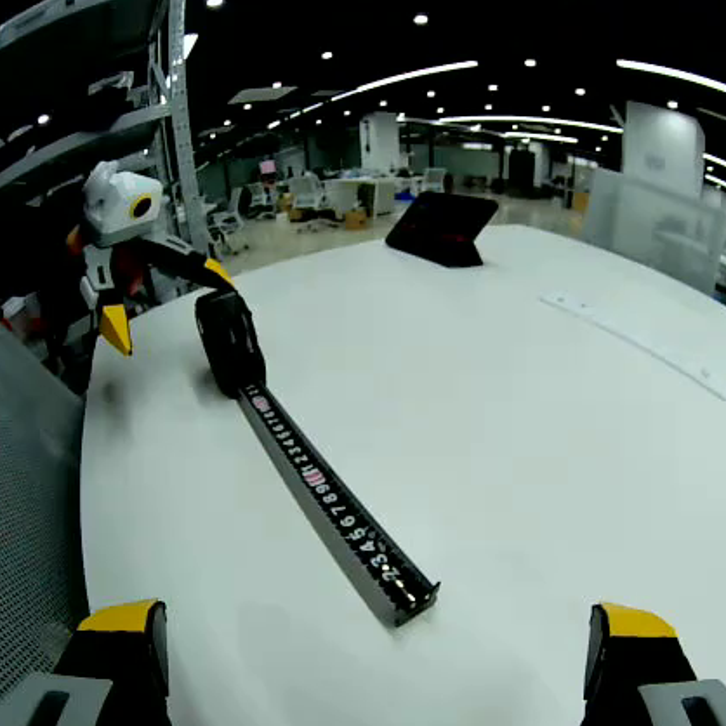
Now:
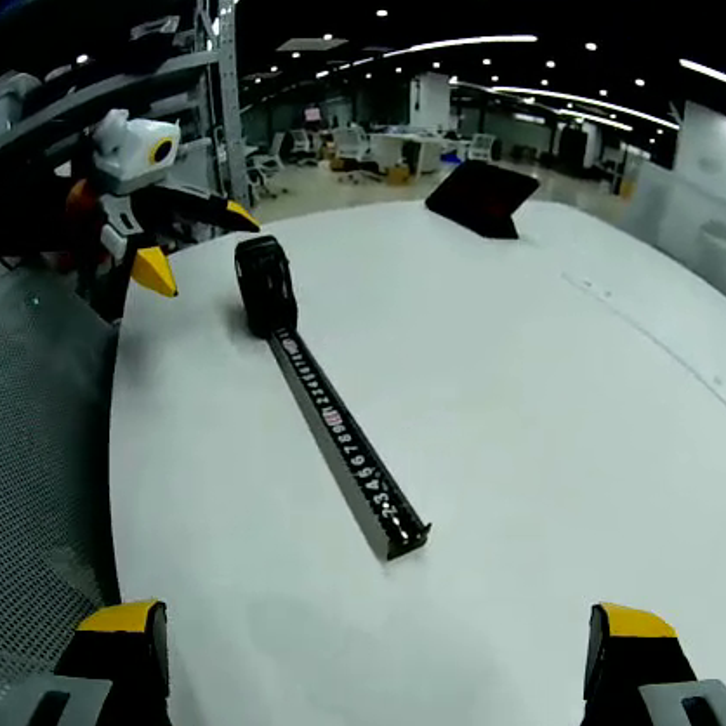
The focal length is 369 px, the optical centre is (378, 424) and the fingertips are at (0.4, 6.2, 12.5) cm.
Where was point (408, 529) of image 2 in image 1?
[415, 590]
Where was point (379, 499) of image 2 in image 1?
[377, 561]
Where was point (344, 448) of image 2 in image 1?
[331, 510]
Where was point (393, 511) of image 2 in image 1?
[394, 573]
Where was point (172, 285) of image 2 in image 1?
[128, 345]
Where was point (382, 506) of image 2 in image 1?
[382, 568]
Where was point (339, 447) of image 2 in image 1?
[325, 508]
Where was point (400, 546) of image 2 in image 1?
[408, 610]
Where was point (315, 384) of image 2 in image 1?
[291, 442]
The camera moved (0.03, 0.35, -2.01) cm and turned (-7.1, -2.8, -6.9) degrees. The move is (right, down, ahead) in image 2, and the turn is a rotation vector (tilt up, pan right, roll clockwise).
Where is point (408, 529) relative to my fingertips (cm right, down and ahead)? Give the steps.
In image 1: (415, 590)
Lens distortion: too large to triangulate
Depth by eye ≈ 19.3 cm
Right of the camera ≈ 1.6 cm
Down from the camera ≈ 5.7 cm
From the fingertips = (right, down, depth) - fingertips = (1.6, 5.7, 19.3) - (0.4, 6.2, 12.5) = (1.2, -0.5, 6.8) cm
Would closing now pinch that exact spot? no
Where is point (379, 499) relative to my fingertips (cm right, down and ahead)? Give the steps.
In image 1: (377, 561)
Lens distortion: too large to triangulate
Depth by eye ≈ 20.6 cm
Right of the camera = (x - centre x) · depth / focal length = (379 - 378) · 20.6 / 369 = 0.1 cm
Down from the camera = (y - centre y) · depth / focal length = (499 - 424) · 20.6 / 369 = 4.2 cm
From the fingertips = (right, down, depth) - fingertips = (0.1, 4.2, 20.6) - (0.4, 6.2, 12.5) = (-0.3, -2.0, 8.1) cm
Would closing now pinch that exact spot? no
